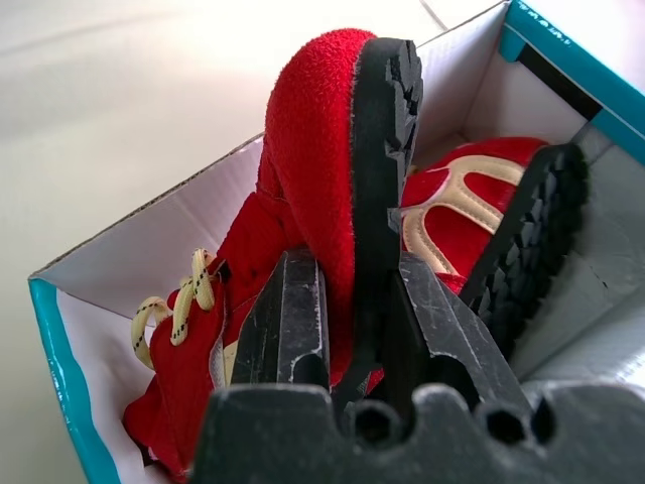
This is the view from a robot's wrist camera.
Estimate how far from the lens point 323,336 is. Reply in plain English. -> Measured from the camera, point 323,336 is 6.3 centimeters away.
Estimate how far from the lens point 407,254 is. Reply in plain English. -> Measured from the camera, point 407,254 is 8.7 centimeters away.
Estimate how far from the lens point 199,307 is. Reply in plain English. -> Measured from the camera, point 199,307 is 13.2 centimeters away.
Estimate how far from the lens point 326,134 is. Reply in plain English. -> Measured from the camera, point 326,134 is 7.5 centimeters away.
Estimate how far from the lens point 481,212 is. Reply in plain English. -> Measured from the camera, point 481,212 is 16.6 centimeters away.
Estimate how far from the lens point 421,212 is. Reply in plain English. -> Measured from the camera, point 421,212 is 17.3 centimeters away.
